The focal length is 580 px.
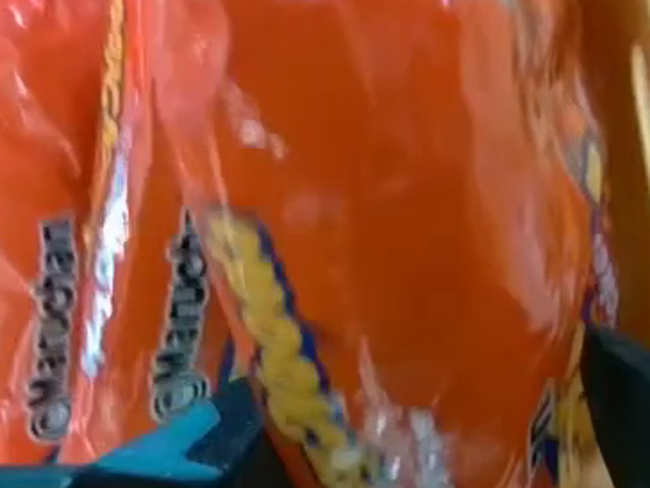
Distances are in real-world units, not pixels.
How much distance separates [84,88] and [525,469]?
109 mm

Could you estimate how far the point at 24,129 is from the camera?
12.1 cm

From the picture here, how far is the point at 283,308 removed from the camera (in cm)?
6.9

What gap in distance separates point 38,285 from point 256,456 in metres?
0.077

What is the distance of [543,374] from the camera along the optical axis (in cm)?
7.4

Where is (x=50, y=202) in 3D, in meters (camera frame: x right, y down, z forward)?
(-0.054, -0.008, 0.123)

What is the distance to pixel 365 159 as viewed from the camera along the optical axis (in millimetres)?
65

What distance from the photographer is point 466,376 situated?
72mm

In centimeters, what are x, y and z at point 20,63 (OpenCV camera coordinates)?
(-5.8, -3.5, 12.0)

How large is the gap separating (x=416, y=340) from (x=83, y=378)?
0.066m

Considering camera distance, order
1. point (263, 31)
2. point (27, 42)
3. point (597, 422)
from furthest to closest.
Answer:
point (27, 42), point (597, 422), point (263, 31)

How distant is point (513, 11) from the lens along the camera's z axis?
0.216ft

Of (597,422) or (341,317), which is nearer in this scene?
(341,317)

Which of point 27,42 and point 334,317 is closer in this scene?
point 334,317

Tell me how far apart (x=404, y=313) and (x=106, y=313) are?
0.057 m

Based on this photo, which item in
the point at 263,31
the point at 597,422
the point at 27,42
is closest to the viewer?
the point at 263,31

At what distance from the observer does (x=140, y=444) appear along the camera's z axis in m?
0.066

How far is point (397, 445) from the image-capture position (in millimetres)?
73

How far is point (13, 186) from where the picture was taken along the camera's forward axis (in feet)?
0.400

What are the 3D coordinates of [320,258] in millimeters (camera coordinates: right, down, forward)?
(0, 2, 67)

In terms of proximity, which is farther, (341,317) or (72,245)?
(72,245)
